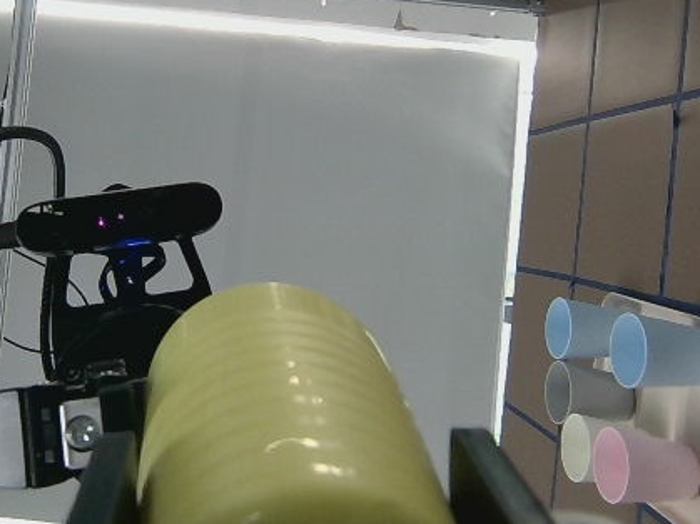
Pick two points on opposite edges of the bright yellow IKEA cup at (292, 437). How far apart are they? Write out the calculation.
True size: about 5.2 cm
Opposite edges: (144, 437), (420, 437)
Apparent size = 420 - 144 = 276 px
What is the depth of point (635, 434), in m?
0.813
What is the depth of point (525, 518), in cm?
11.7
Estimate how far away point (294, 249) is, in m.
2.084
